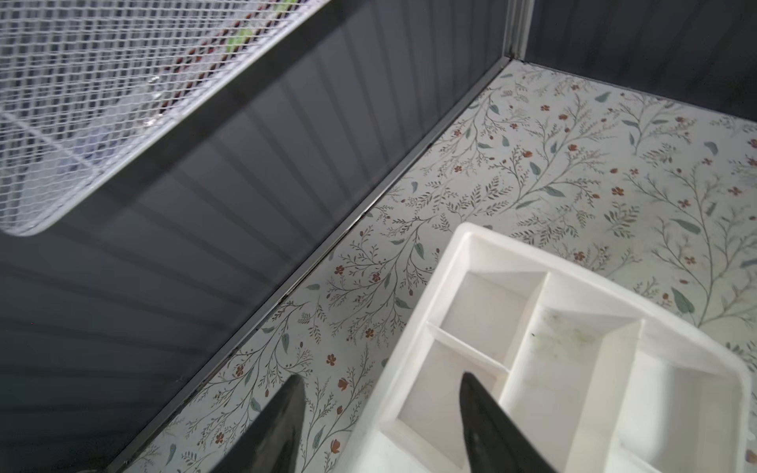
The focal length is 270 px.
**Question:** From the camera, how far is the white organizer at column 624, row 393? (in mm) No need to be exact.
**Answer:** 140

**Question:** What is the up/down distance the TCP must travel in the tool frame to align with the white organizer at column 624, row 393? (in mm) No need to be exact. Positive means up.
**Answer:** -46

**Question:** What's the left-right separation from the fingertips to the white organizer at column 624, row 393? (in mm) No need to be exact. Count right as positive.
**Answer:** 130

